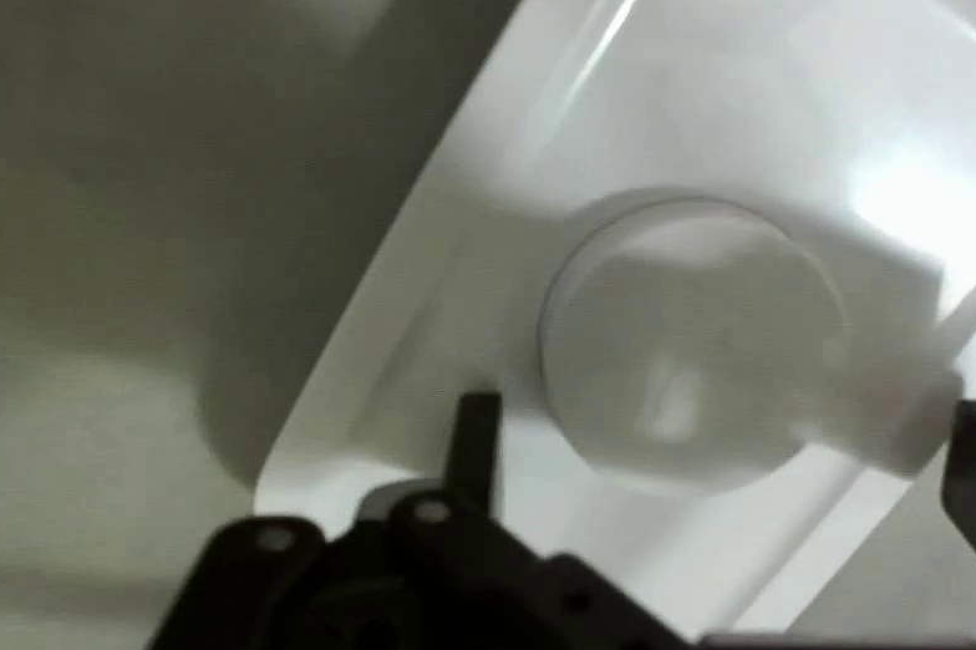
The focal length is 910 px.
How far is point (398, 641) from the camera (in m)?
0.115
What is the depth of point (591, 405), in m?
0.153
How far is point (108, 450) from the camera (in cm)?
19.2
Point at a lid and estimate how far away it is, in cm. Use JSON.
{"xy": [813, 116], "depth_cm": 15.0}
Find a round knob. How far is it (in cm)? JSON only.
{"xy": [689, 353], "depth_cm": 15.1}
